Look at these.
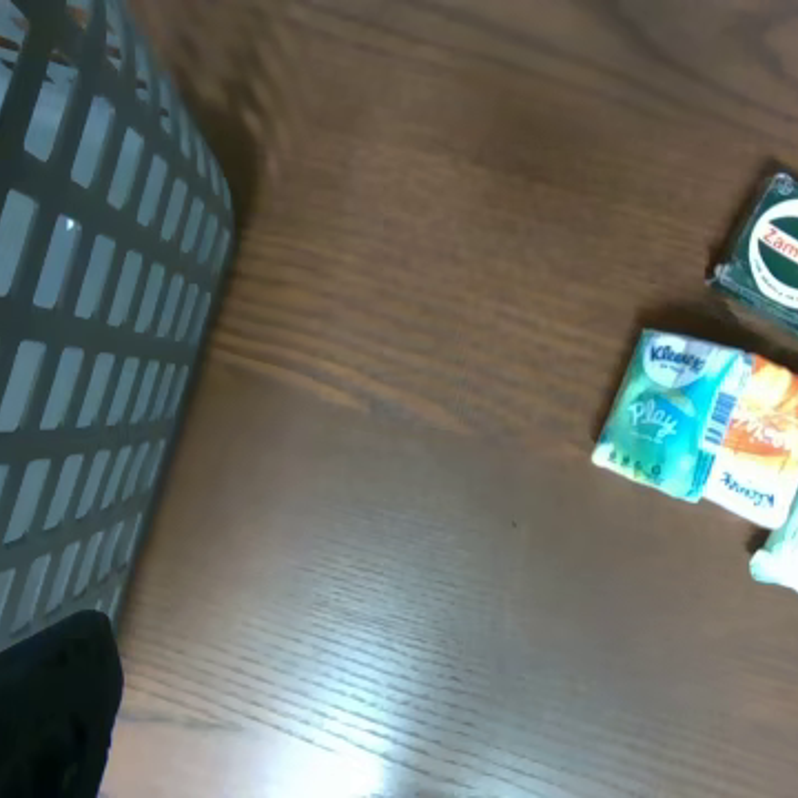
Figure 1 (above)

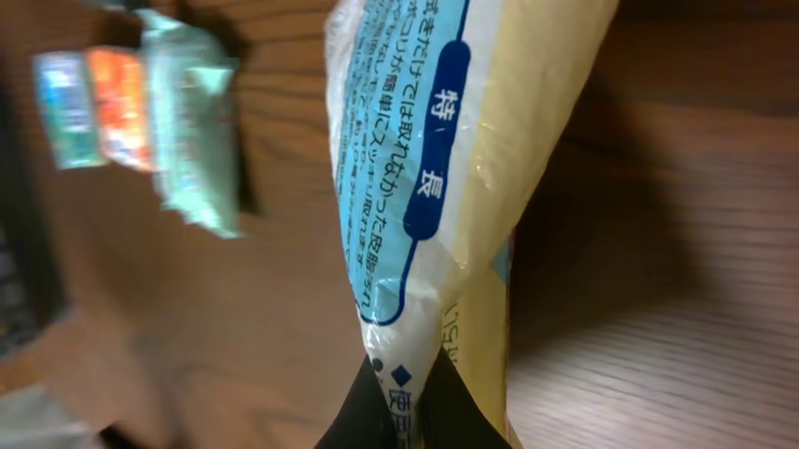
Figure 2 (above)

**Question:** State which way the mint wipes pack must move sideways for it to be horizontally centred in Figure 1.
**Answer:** Left

